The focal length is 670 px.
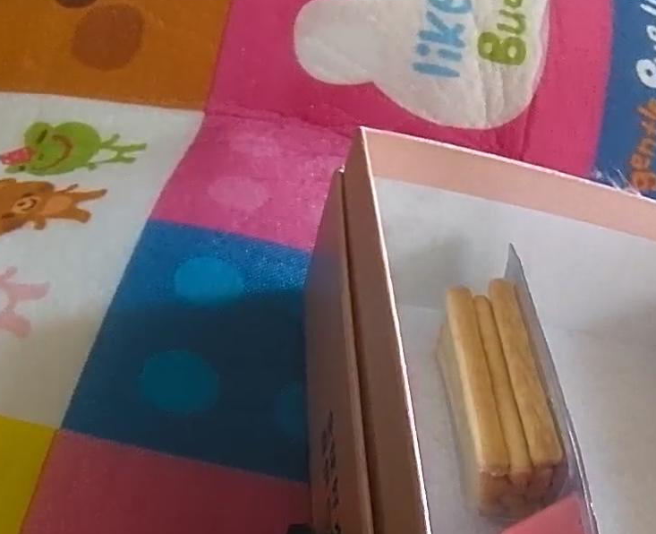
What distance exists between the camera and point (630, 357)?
0.742 ft

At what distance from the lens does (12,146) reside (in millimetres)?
301

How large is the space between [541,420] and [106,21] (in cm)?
28.0

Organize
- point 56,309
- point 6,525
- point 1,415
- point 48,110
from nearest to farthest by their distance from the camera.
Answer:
1. point 6,525
2. point 1,415
3. point 56,309
4. point 48,110

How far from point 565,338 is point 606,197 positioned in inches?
2.07

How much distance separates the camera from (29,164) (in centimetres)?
29.3

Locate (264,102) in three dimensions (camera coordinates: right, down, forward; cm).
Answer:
(-3.1, -8.2, 32.5)

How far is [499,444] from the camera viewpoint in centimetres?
15.9

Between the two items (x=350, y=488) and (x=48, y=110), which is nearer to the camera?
(x=350, y=488)

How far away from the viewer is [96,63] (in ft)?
1.02

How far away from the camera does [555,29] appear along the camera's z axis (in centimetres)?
33.3

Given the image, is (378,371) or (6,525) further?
(6,525)

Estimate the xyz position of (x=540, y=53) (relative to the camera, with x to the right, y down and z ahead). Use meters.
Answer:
(0.110, -0.117, 0.332)

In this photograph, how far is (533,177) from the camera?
7.55 inches

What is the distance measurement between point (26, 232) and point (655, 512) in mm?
240

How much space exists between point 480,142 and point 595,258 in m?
0.14

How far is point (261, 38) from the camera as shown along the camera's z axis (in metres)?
0.32

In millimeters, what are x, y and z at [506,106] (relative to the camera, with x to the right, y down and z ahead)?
(91, -85, 331)

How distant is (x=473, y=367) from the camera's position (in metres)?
0.17

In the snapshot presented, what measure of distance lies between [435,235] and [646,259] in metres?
0.08

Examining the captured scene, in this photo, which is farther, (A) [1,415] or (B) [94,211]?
(B) [94,211]

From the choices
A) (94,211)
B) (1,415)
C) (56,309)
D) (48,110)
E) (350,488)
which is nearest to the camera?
(350,488)

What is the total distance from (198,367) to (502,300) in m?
0.09
